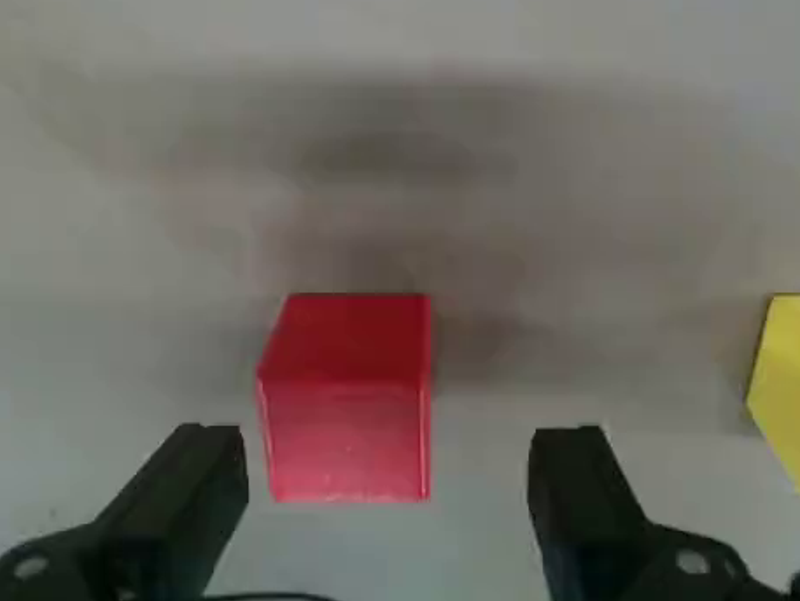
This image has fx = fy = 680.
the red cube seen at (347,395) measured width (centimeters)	4.7
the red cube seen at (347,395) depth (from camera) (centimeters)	18.3
